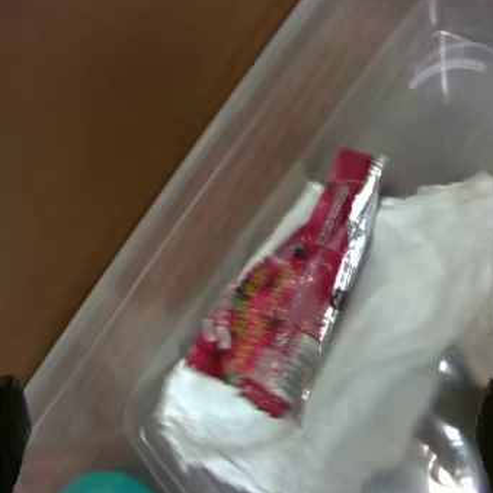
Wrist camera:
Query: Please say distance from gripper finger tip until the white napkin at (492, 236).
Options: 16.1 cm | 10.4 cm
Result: 16.1 cm
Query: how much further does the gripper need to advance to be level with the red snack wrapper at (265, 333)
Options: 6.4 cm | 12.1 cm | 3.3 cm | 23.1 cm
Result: 12.1 cm
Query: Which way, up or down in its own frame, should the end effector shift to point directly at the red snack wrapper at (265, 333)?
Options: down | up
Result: down
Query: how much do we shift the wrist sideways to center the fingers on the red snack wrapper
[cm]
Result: 0.7 cm right
